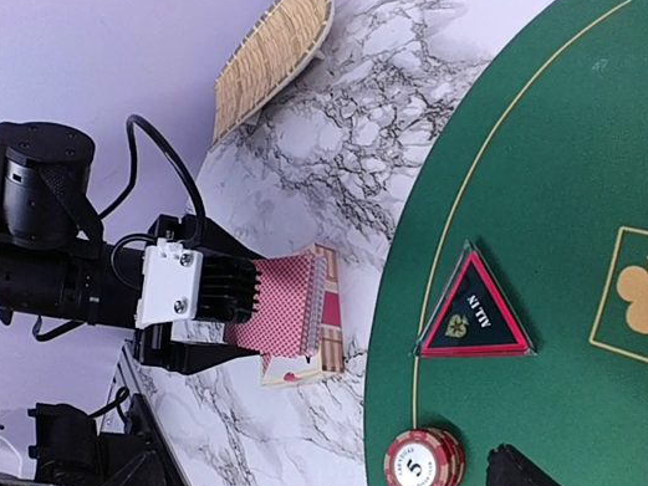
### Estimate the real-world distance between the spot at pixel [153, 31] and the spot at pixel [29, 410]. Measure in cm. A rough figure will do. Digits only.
47

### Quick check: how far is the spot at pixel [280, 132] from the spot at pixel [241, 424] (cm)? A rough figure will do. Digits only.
28

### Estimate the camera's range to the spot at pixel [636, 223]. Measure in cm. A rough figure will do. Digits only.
16

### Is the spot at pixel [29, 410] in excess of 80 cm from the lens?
No

